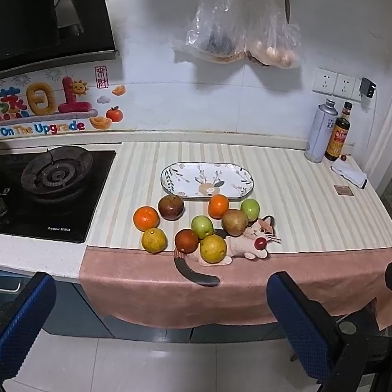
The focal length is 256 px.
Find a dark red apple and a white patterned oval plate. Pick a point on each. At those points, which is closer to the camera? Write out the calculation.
Dark red apple: at (170, 206), depth ≈ 64.2 cm
White patterned oval plate: at (207, 180), depth ≈ 77.0 cm
Comparison: 64.2 < 77.0
Answer: dark red apple
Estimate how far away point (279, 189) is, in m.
0.745
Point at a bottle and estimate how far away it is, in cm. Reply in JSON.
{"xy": [337, 133], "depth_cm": 76.8}
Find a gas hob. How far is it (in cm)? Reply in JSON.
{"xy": [25, 195], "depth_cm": 75.4}
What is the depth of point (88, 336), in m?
1.059
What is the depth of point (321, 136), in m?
0.767
